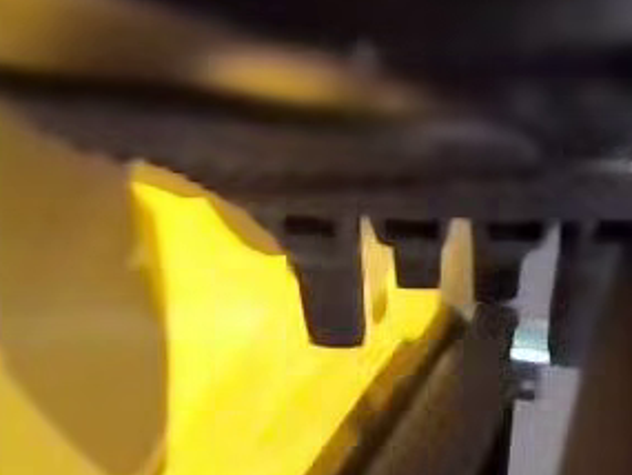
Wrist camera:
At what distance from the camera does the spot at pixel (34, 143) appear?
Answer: About 9.3 cm.
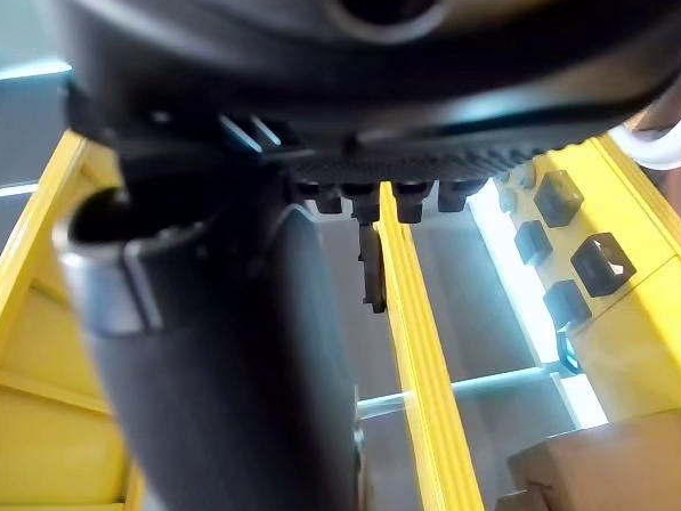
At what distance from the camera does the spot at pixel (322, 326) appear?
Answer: About 7.3 cm.
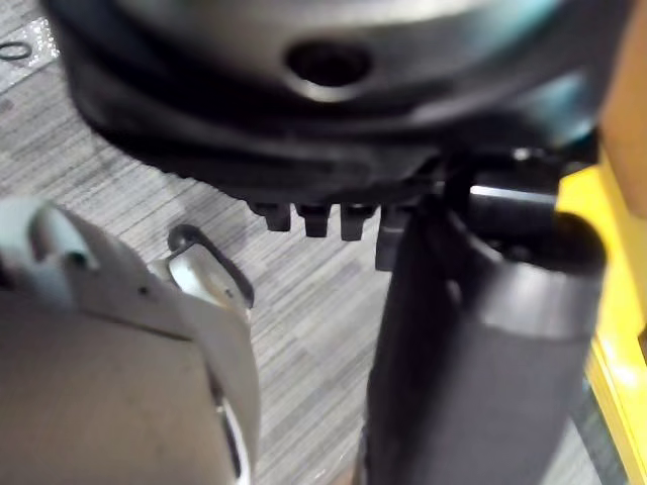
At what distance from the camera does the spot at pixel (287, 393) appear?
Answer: About 68.9 cm.
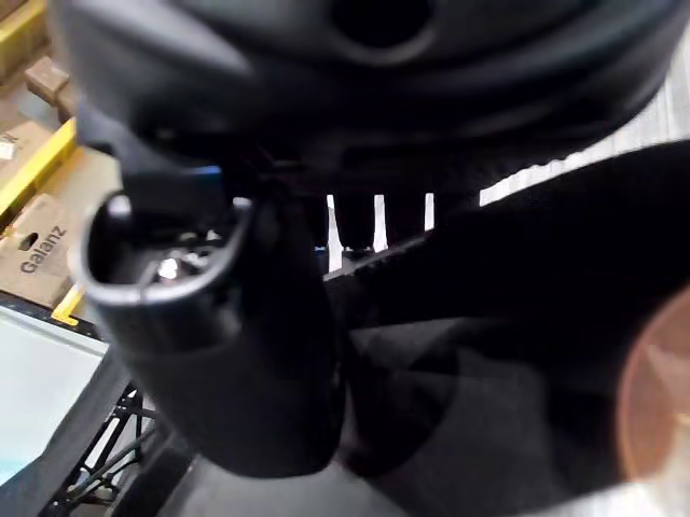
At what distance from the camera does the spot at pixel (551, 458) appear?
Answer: About 8.1 cm.
